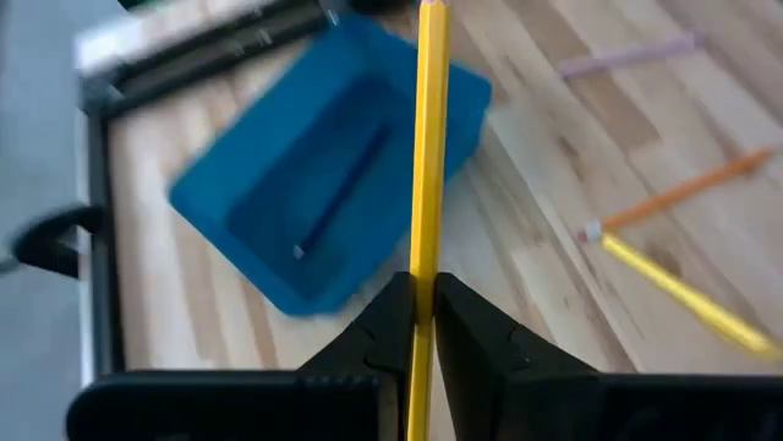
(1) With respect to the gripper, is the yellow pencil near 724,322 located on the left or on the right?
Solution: right
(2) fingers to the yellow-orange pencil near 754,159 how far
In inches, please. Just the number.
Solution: 15.2
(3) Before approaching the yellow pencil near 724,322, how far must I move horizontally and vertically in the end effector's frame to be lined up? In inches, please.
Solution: 9.3 to the right and 4.5 down
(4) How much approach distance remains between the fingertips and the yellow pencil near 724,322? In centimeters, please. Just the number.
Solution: 15.5
